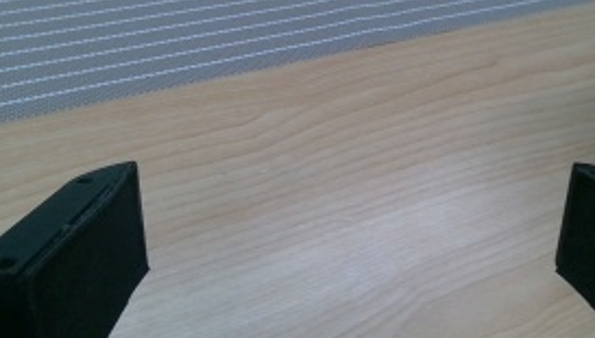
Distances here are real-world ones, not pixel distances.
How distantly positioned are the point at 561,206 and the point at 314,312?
0.450 feet

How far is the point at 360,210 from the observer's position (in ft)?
0.73

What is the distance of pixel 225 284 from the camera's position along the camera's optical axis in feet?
0.65

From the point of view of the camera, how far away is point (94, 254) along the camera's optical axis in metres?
0.08

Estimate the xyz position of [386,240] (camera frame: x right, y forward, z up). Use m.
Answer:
(0.041, 0.214, -0.032)

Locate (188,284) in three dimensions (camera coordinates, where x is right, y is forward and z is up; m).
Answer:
(-0.045, 0.196, -0.047)

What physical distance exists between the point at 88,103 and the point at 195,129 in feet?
0.19

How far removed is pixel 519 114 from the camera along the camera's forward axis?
268 millimetres

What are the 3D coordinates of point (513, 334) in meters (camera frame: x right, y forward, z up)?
(0.089, 0.194, -0.068)

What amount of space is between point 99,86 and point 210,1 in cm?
9.5

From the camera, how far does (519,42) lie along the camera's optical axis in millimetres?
307

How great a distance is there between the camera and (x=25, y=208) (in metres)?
0.21

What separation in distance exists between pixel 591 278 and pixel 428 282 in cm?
12.1

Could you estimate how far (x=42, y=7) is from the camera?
0.29 m

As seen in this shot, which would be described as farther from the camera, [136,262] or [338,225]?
[338,225]

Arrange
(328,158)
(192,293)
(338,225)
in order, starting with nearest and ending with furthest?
(192,293)
(338,225)
(328,158)

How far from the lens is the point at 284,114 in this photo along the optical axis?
253 mm

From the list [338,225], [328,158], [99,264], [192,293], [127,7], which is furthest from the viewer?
[127,7]

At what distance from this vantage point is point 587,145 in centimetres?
25.9

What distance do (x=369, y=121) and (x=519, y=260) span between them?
101 millimetres

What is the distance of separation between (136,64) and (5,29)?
0.08 meters

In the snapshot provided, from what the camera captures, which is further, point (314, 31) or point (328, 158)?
point (314, 31)

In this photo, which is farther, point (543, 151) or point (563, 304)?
point (543, 151)
